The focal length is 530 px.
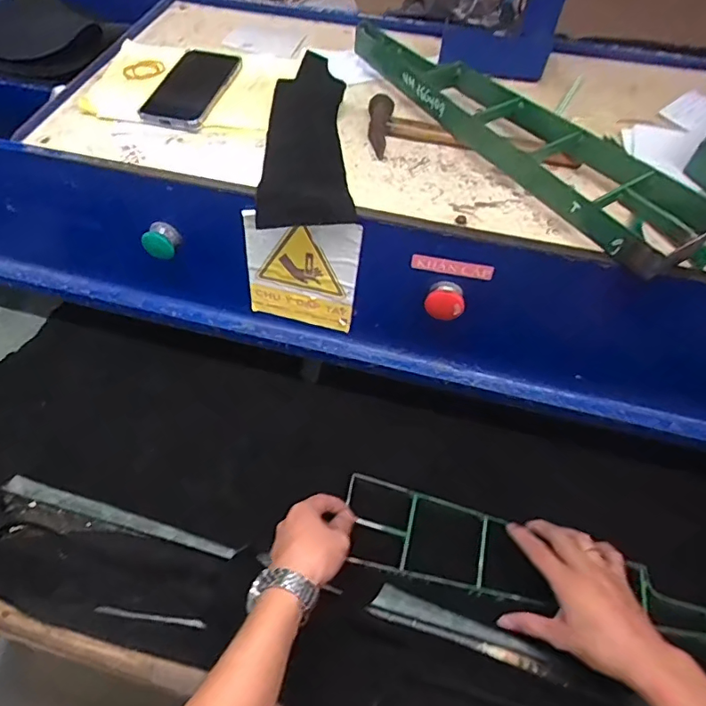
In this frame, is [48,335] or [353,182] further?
[48,335]

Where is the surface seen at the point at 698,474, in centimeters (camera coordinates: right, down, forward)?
(42.2, 15.0, 68.0)

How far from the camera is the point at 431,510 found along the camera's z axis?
2.102 feet

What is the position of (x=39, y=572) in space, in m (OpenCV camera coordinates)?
(-0.370, 0.260, 0.590)

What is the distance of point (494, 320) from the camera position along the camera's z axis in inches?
23.24

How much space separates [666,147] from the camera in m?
0.620

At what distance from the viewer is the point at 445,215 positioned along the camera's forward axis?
1.775 ft

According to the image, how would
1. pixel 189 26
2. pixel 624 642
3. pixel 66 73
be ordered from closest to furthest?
pixel 624 642, pixel 66 73, pixel 189 26

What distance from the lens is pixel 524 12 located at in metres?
0.662

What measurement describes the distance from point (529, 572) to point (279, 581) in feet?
0.939

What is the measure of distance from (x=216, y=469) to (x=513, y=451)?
0.421 meters

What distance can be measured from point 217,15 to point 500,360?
65.2 cm

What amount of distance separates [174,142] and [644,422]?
2.039 ft

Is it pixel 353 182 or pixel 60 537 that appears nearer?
pixel 353 182

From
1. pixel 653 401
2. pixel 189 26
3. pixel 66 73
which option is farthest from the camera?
pixel 189 26

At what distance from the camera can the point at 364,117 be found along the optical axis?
2.059 ft

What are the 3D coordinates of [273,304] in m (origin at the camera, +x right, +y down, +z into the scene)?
(-0.099, -0.060, 0.646)

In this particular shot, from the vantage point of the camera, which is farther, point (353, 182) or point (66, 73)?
point (66, 73)

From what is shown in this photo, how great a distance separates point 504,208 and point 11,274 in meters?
0.651

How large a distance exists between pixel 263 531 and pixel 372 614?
6.14 inches

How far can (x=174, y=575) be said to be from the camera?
611 millimetres

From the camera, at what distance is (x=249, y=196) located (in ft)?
1.732

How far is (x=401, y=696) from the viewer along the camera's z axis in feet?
1.748
